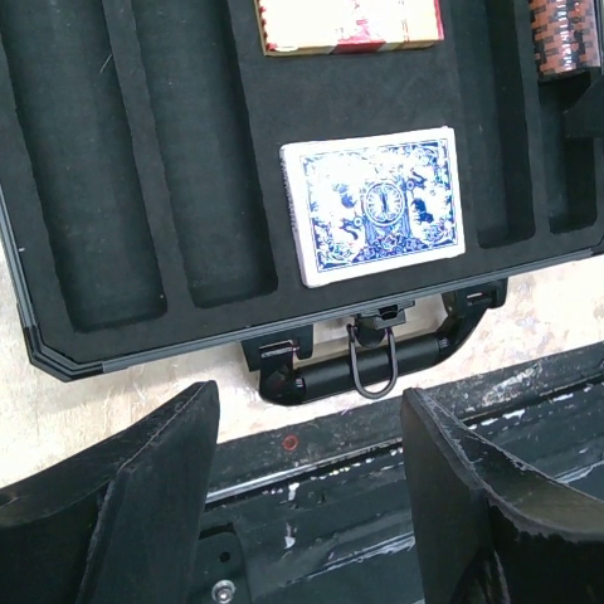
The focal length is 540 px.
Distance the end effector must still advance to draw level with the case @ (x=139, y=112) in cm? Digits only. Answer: 13.3
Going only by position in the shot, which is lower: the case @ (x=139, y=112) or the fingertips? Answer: the fingertips
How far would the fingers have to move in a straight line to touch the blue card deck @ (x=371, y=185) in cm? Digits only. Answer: 14.6
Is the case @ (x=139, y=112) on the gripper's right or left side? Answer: left
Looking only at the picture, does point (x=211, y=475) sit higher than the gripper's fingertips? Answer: no
